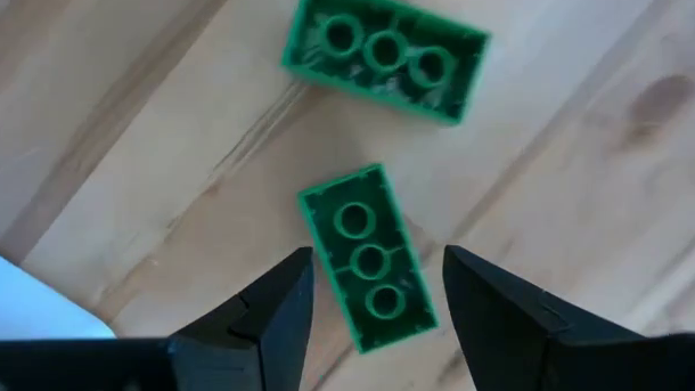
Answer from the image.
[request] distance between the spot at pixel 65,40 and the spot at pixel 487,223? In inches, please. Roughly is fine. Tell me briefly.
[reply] Estimated: 7 inches.
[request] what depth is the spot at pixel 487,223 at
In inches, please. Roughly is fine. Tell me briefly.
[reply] 6 inches.
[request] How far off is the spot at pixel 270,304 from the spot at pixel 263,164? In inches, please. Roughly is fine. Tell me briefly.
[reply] Just about 3 inches.
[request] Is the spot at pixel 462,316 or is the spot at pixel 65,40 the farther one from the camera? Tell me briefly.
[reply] The spot at pixel 65,40.
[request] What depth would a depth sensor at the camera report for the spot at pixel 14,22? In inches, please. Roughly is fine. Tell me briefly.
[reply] Depth: 5 inches.
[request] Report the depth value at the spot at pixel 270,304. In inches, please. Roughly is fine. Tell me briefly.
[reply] Looks like 3 inches.
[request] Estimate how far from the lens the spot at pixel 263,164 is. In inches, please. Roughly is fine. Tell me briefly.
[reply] 6 inches.
